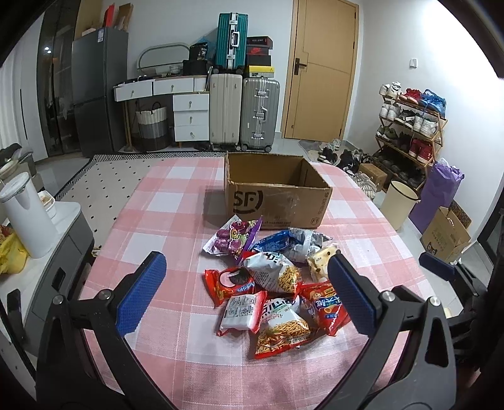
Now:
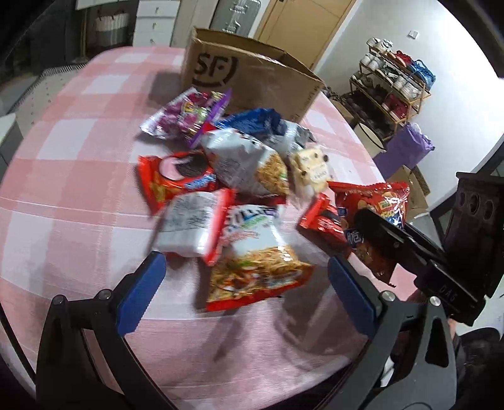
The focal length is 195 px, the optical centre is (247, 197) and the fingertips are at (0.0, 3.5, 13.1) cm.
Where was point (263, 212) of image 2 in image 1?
[285, 302]
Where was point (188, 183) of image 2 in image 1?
[238, 288]
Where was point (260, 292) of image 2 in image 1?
[286, 346]
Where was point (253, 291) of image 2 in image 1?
[282, 346]
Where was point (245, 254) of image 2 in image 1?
[274, 326]
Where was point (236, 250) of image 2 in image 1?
[269, 324]
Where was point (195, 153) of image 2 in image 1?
[241, 267]
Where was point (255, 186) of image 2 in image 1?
[277, 288]
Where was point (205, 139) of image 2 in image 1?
[245, 262]
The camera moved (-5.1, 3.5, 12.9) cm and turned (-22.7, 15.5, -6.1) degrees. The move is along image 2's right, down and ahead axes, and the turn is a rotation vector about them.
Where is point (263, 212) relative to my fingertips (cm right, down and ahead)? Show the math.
Match in image 1: (285, 302)
Lens distortion: too large to triangulate
Estimated depth: about 18.4 cm
Right of the camera = (x - centre x) * depth / focal length = (263 - 247) * 18.4 / 195 = 1.5 cm
Down from the camera = (y - centre y) * depth / focal length = (212 - 197) * 18.4 / 195 = 1.4 cm
From the fingertips = (right, down, depth) - fingertips = (1.5, 1.4, 18.4) - (0.0, 3.5, 13.1) = (1.5, -2.1, 5.3) cm
If I closed now, would that point be between the fingertips? no
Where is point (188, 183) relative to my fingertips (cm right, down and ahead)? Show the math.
Match in image 1: (238, 288)
Lens distortion: too large to triangulate
Estimated depth: about 19.9 cm
Right of the camera: about -6.2 cm
Down from the camera: about -1.5 cm
From the fingertips = (right, down, depth) - fingertips = (-6.2, -1.5, 19.9) - (0.0, 3.5, 13.1) = (-6.2, -5.0, 6.8) cm
If I closed now, would that point be between the fingertips? no
